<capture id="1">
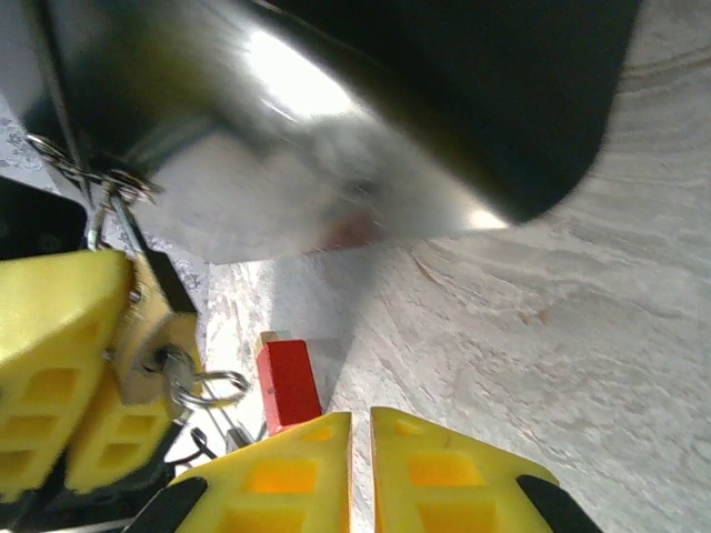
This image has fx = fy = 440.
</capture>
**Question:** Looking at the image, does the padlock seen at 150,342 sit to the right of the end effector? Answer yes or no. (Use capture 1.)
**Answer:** No.

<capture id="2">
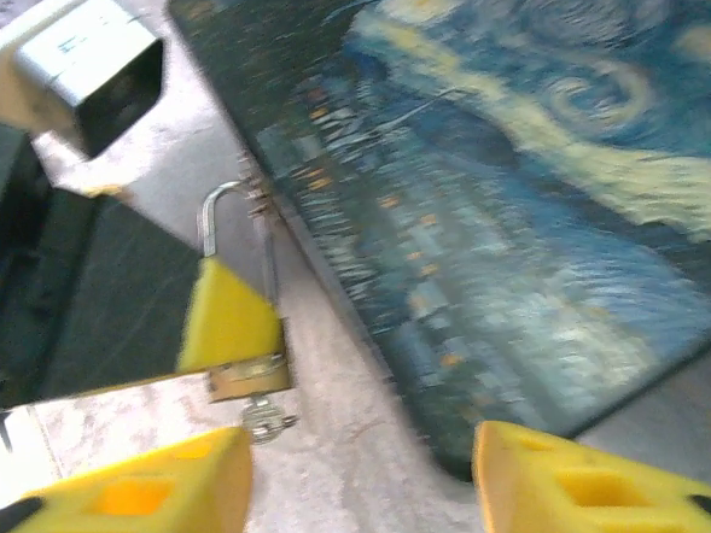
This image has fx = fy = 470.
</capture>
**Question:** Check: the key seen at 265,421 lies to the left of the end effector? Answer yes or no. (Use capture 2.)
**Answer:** Yes.

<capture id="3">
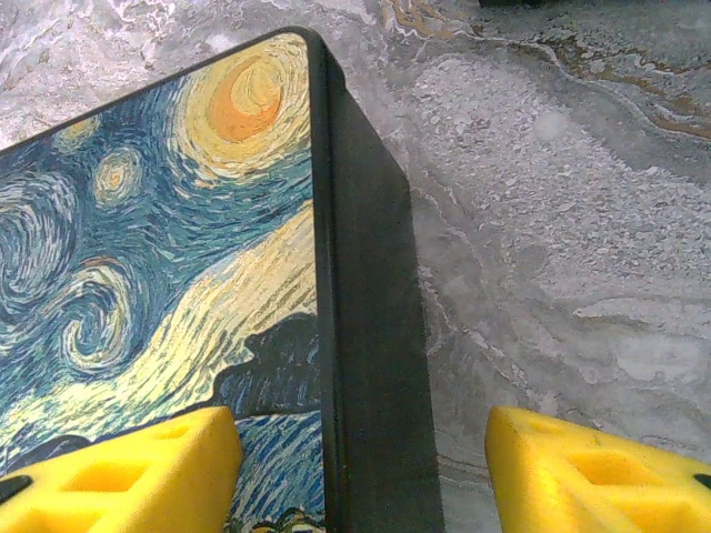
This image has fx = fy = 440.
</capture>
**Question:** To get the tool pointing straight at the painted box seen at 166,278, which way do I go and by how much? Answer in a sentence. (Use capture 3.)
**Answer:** Lining the jaws up with the painted box seen at 166,278 requires a translation of 48 mm to the left and 23 mm up.

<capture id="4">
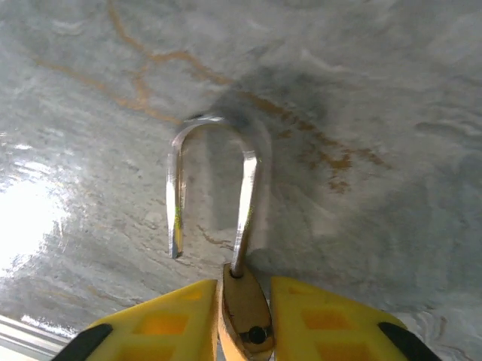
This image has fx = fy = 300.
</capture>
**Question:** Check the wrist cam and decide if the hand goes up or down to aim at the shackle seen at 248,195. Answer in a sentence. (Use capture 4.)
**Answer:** To be aimed dead at the shackle seen at 248,195, I should move in my camera view up.

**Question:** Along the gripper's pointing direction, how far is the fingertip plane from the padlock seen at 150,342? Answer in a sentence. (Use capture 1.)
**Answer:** Moving straight along its axis, the tool tip reaches the level of the padlock seen at 150,342 after 9 mm.

